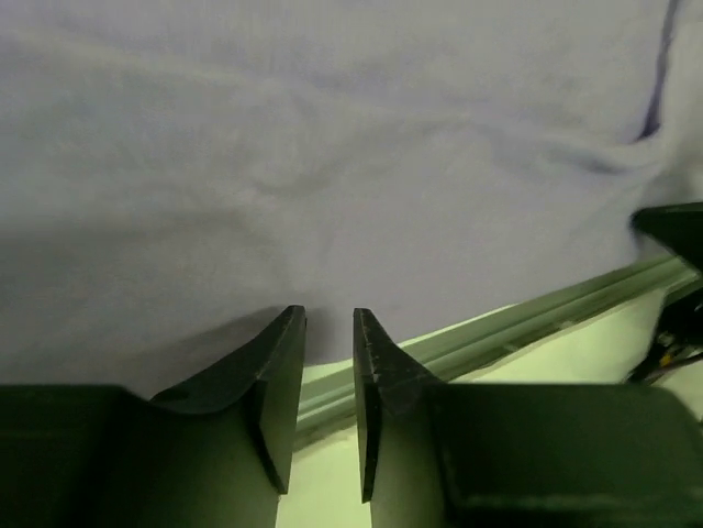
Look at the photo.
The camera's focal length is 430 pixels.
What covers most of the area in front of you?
A wrinkled, pale greyish-lavender cloth
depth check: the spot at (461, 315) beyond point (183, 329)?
yep
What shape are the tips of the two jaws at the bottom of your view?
Tapered, narrowing to points
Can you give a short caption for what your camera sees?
Dark gripper jaws over rumpled cloth
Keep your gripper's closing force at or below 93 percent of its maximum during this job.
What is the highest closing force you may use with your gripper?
I may use up to 93 percent of the maximum closing force.
